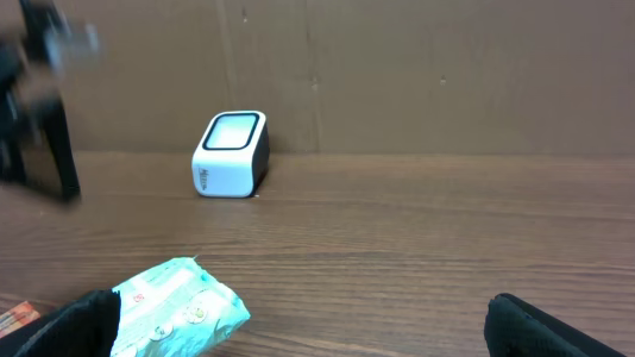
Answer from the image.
> So how far is the spot at pixel (623,89) from the spot at pixel (589,261)? (in centimeters) Answer in a sentence.
Between the spot at pixel (623,89) and the spot at pixel (589,261), the distance is 27.8 centimeters.
> how far away is the spot at pixel (327,333) from the camera in this shot
(in centimeters) Answer in a sentence.
In this image, the depth of the spot at pixel (327,333) is roughly 31.6 centimeters.
> Estimate the distance from the camera to the spot at pixel (193,326). (in centimeters) Answer in a sentence.
The range from the camera to the spot at pixel (193,326) is 21.0 centimeters.
> Quick one: depth of the spot at pixel (359,54)? (in centimeters) Answer in a sentence.
Along the camera's viewing axis, the spot at pixel (359,54) is 56.7 centimeters out.
> Checking: how far is the spot at pixel (206,221) from my camera right now? (in centimeters) Answer in a sentence.
In this image, the depth of the spot at pixel (206,221) is roughly 48.6 centimeters.
